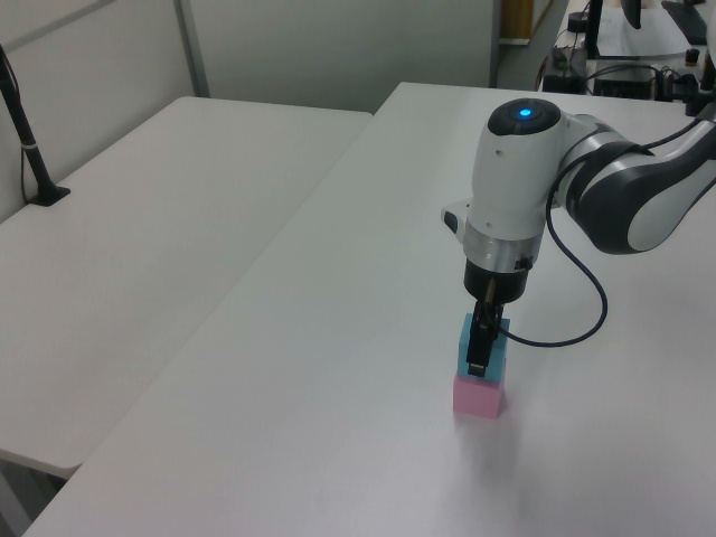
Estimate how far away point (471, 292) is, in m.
0.815
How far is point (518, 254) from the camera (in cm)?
75.0
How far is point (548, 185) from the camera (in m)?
0.703
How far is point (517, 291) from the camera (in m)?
0.801
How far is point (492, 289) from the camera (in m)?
0.793
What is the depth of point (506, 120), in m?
0.682
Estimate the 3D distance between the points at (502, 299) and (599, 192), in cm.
18.3
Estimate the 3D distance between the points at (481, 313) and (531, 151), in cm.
22.7
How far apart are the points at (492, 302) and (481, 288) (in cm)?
2.4
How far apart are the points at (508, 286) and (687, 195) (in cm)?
21.4
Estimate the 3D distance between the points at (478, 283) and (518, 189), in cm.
14.5
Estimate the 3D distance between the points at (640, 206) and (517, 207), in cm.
11.9
